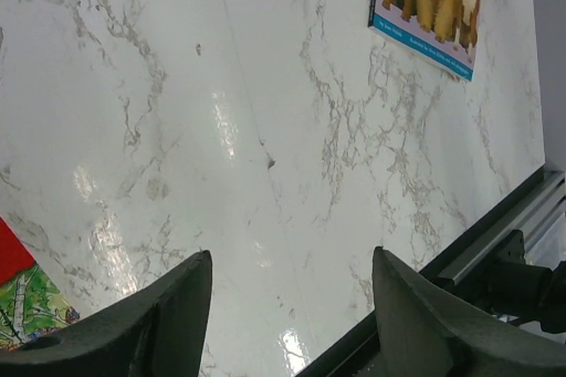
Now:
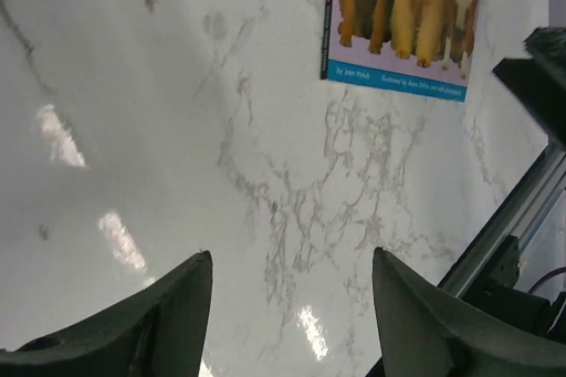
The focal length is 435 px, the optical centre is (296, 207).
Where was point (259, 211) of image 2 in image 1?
[322, 102]
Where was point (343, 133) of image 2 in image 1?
[381, 72]
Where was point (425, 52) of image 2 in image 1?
[440, 32]
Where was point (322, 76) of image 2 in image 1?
[369, 24]
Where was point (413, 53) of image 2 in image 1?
[433, 30]
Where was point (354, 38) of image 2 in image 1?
[391, 5]
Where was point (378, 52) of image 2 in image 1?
[408, 20]
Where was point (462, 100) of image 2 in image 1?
[469, 79]
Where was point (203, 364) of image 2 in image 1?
[275, 202]
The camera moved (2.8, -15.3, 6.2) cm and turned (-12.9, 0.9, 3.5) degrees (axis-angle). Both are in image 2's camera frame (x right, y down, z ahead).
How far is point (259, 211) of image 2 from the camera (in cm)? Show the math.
Same point in image 1: (322, 102)
Lens distortion: small
Without the rotation = (322, 102) rotated by (12.9, -0.9, -3.5) degrees = (307, -11)
Shift in y = -11 - 211 = -222 px
Pixels from centre = -11 - 207 = -218 px
Depth = (focal length * move down - pixels from centre * move ahead) / shift = (435 * (-15.3) - (-218) * 6.2) / (-222) = (-6655.5 - (-1351.6)) / (-222) = -5303.9 / (-222) = 23.9 cm
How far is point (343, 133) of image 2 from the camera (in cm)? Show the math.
Same point in image 1: (381, 72)
Lens distortion: small
Without the rotation = (381, 72) rotated by (12.9, -0.9, -3.5) degrees = (370, -50)
Shift in y = -50 - 133 = -183 px
Pixels from centre = -50 - 207 = -257 px
Depth = (focal length * move down - pixels from centre * move ahead) / shift = (435 * (-15.3) - (-257) * 6.2) / (-183) = (-6655.5 - (-1593.4)) / (-183) = -5062.1 / (-183) = 27.7 cm
